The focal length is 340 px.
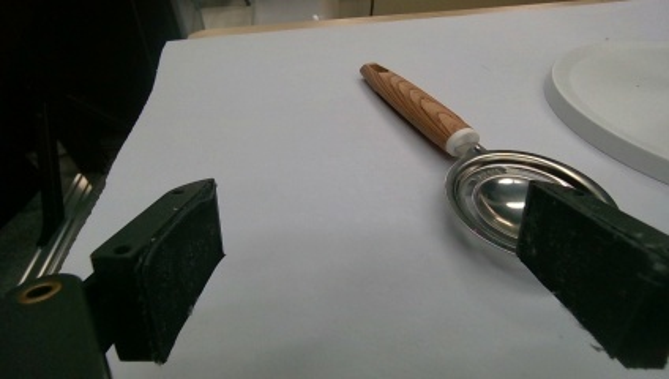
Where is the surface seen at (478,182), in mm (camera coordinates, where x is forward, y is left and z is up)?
(163, -69, 4)

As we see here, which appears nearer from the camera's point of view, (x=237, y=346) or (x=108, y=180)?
(x=237, y=346)

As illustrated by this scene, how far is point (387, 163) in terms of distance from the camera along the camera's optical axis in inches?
7.82

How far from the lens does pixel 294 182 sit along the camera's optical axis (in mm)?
189

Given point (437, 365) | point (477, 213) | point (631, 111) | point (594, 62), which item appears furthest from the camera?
point (594, 62)

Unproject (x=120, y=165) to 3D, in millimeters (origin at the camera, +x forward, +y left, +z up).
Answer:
(204, 128, 15)

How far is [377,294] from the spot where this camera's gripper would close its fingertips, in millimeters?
49

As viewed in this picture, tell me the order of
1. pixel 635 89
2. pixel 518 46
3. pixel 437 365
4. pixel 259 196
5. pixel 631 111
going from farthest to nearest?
pixel 518 46
pixel 635 89
pixel 631 111
pixel 259 196
pixel 437 365

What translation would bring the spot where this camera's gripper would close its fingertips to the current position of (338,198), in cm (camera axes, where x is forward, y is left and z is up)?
(6.8, 0.8, -0.2)

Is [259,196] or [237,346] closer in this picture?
[237,346]

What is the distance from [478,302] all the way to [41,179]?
133.4cm

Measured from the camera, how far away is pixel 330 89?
0.27 m

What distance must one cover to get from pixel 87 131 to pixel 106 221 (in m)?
1.24

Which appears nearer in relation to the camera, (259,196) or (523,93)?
(259,196)

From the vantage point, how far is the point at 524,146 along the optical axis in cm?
20.7

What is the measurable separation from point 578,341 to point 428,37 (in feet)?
1.00

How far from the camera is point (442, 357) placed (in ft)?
0.39

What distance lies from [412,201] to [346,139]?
6.4 centimetres

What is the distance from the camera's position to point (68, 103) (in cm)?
108.1

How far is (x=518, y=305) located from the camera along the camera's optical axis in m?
0.13

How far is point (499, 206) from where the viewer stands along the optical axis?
156 millimetres

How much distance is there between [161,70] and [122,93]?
3.446 feet

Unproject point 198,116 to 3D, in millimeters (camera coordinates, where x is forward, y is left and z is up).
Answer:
(242, 96, 52)

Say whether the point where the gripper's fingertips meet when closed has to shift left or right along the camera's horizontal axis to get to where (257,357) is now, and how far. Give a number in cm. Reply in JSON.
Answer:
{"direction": "left", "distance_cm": 3.7}

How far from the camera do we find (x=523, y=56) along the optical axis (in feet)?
1.00

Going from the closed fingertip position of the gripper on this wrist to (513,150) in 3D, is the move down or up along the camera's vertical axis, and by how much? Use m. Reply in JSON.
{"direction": "up", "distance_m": 0.023}

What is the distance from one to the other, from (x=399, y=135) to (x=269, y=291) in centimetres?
12.9
